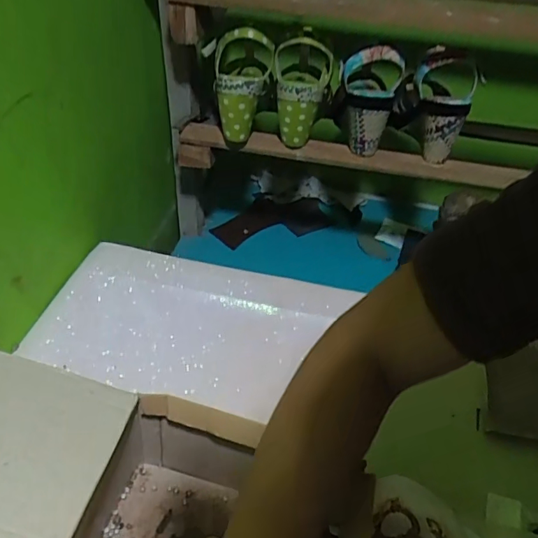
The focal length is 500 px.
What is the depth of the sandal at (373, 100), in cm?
68.0
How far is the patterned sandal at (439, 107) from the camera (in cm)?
67.6
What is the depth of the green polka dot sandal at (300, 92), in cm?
69.6
